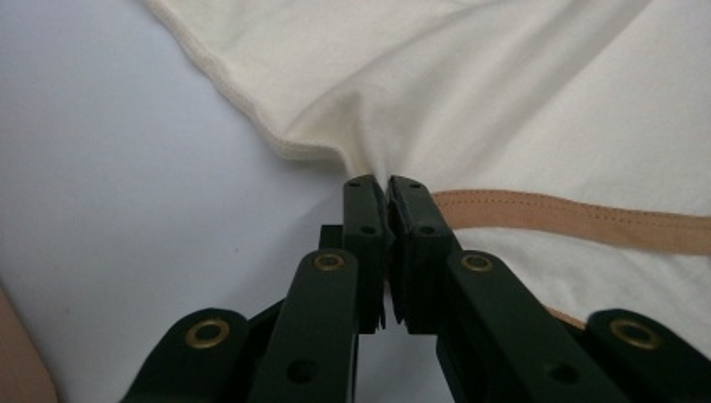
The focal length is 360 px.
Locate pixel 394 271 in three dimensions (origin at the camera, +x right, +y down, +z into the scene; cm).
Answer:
(1.0, 1.7, 8.8)

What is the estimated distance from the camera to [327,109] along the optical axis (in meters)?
0.12

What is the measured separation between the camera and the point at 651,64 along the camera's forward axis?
0.15 meters

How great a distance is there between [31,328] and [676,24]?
10.20 inches

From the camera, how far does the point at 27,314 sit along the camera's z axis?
10.1 centimetres

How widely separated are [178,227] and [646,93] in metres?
0.18

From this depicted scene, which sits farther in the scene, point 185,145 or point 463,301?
point 185,145

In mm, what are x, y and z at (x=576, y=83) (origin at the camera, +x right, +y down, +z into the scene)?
(87, -46, 141)

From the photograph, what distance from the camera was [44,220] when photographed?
0.367ft

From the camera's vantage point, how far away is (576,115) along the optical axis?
13.5 centimetres

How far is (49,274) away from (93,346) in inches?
1.04

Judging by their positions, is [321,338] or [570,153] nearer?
[321,338]

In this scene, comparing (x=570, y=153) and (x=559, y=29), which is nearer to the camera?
(x=570, y=153)

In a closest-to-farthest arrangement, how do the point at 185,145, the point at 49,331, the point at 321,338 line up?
the point at 321,338, the point at 49,331, the point at 185,145

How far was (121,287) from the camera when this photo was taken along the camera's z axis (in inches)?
4.16

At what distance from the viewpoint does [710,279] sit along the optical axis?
115 mm

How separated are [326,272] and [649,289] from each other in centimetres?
10.4

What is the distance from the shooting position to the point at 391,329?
10.3cm

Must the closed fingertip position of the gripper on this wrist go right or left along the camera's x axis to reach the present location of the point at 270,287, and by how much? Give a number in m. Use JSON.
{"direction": "left", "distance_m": 0.035}

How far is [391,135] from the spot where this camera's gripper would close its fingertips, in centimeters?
2.8

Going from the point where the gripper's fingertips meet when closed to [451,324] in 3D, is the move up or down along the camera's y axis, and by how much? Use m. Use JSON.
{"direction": "down", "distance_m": 0.018}

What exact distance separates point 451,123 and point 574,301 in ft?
0.23

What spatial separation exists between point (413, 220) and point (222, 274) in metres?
0.06

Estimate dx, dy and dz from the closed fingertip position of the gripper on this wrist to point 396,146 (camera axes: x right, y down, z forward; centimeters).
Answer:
(0.3, -2.4, 0.4)

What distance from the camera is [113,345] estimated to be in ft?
0.33

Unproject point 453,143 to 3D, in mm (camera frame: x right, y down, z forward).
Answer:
(35, -20, 128)

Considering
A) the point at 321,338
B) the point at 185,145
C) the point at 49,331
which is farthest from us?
the point at 185,145
